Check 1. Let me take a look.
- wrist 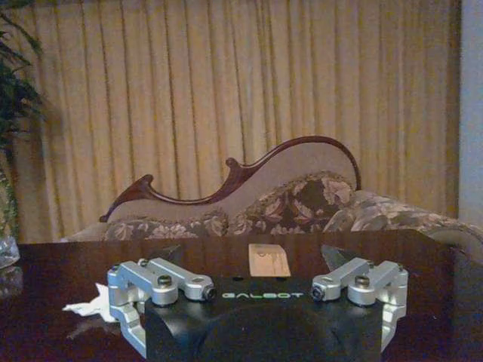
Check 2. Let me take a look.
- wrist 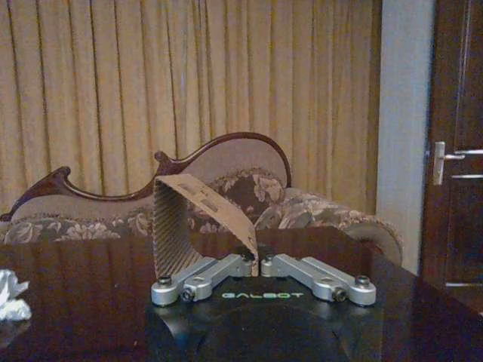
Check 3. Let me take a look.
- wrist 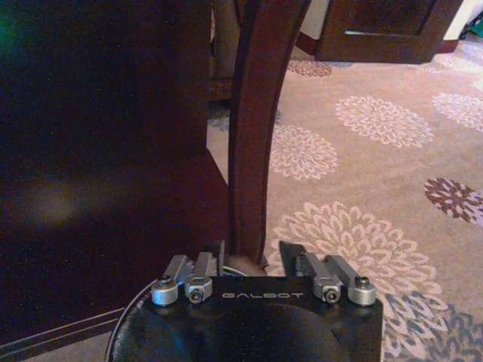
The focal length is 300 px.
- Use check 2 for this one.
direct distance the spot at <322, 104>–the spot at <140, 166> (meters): 1.55
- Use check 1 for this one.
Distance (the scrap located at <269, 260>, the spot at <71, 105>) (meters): 2.53
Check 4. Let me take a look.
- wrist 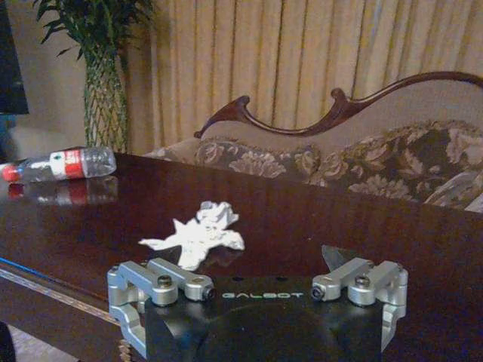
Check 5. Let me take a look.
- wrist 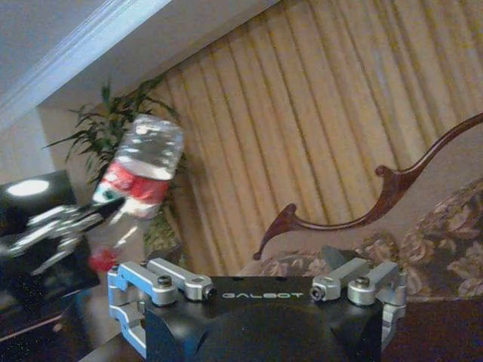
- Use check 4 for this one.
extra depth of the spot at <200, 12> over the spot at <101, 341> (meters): 1.94
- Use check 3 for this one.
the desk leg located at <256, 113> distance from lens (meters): 0.44
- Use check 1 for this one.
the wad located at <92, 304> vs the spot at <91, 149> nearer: wad located at <92, 304>
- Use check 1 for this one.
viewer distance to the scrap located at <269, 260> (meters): 0.48
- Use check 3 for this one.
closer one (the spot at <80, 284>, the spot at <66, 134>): spot at <80, 284>
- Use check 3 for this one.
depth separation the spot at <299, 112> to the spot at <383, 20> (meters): 0.45
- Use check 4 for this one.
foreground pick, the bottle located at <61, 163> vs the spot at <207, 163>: bottle located at <61, 163>
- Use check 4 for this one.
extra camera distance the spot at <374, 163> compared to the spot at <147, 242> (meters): 1.00
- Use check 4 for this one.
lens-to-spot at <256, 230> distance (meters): 0.46
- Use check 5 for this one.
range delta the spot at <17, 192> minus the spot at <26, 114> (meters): -0.41
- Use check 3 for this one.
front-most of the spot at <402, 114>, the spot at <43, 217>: spot at <43, 217>
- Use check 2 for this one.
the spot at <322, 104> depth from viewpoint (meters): 2.44
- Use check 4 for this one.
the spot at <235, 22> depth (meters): 2.23
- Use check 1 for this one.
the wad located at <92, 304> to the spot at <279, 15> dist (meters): 2.46
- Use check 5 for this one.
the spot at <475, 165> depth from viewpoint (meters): 1.31
